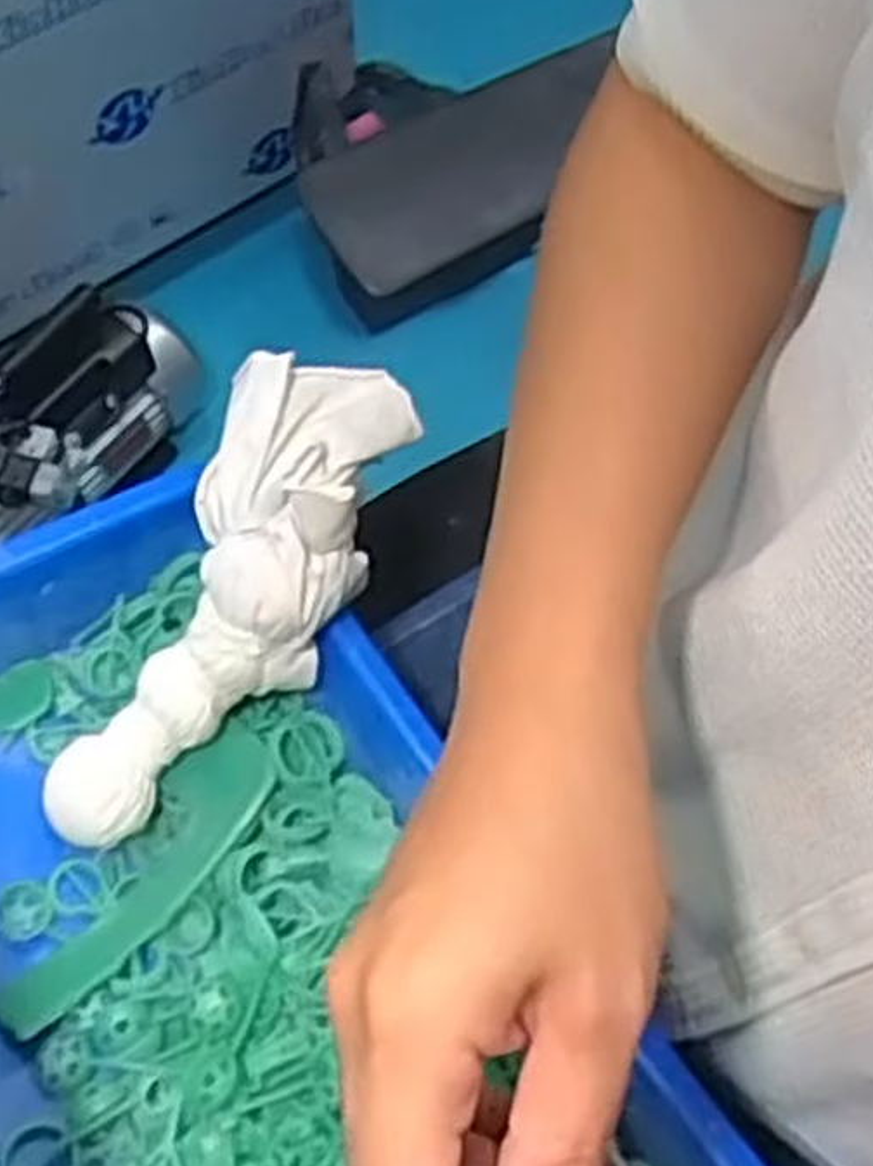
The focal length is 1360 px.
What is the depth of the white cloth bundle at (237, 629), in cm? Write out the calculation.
Edges: (340, 366), (112, 847)
Real size ≈ 19.4 cm
Size in pixels = √((340 − 112)² + (847 − 366)²) = 532 px
Depth = focal length × real size ÷ size in pixels = 1360 × 19.4 ÷ 532 = 49.6 cm
